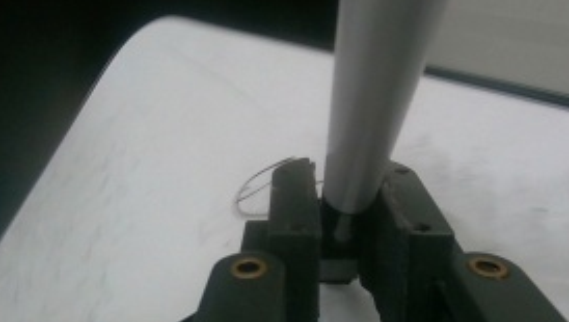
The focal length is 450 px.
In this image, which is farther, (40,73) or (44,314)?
(40,73)

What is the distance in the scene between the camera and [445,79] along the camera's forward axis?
0.129m

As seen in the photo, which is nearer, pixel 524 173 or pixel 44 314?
pixel 524 173

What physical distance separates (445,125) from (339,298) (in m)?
0.057

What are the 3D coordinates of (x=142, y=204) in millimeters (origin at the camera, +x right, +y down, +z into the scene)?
(-55, 17, 176)

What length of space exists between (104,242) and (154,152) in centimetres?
4.0

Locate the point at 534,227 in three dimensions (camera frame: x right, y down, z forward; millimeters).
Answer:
(57, 15, 100)

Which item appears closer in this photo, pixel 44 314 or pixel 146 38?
pixel 44 314

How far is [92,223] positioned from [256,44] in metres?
0.099

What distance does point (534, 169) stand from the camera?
106 mm

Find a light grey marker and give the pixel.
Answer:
(381,77)

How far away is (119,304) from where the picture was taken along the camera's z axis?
16.0 cm

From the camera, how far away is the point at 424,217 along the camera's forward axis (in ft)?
0.252

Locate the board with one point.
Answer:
[534,194]

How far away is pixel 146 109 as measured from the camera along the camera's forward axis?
0.199m

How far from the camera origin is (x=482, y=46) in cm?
153.3

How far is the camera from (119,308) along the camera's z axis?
6.29 inches

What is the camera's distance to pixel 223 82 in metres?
0.179

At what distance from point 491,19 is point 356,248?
1.609m
